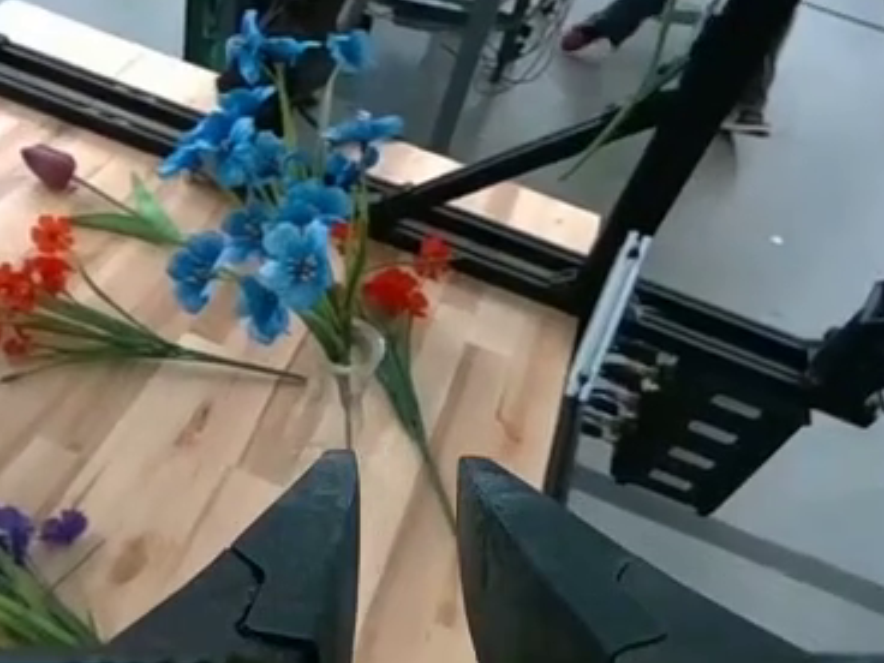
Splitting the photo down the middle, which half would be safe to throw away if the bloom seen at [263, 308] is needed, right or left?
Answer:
right
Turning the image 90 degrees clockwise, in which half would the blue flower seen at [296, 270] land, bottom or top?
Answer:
top
